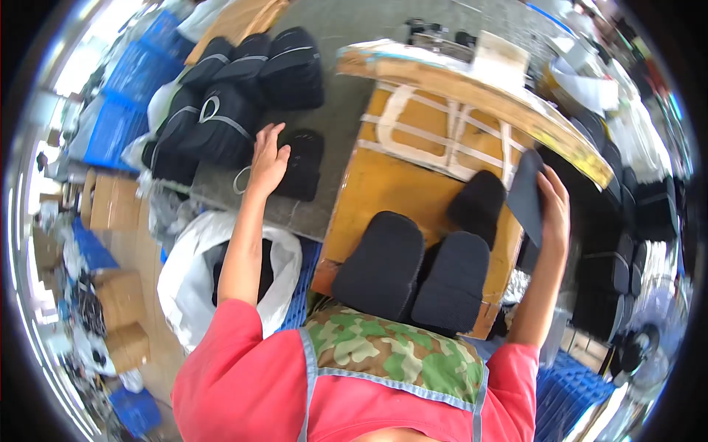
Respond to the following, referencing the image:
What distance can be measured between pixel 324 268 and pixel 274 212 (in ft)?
0.52

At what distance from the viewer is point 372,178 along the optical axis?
0.39 metres

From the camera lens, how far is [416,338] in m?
0.23

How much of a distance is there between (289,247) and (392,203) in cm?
26.2

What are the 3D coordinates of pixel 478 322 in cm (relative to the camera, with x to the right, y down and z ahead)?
(24.2, 17.7, 36.3)

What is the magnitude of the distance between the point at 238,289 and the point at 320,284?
0.479 feet

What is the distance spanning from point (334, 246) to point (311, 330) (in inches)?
7.39

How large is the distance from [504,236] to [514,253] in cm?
4.3

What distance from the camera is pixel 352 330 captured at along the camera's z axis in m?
0.23

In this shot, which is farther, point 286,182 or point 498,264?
point 286,182

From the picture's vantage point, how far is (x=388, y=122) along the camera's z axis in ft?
1.25

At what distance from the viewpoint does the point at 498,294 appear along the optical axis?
35.6cm

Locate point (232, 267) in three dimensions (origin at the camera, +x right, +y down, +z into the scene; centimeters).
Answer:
(-19.0, 5.7, 32.0)

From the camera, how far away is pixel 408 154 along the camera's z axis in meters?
0.38

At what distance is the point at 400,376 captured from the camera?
18.2 centimetres

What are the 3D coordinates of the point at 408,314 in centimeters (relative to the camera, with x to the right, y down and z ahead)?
(8.1, 12.1, 30.9)

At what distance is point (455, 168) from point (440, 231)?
119mm

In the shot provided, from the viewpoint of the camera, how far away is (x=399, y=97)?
14.85 inches

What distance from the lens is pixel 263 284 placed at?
585mm

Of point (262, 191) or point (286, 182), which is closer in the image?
point (262, 191)
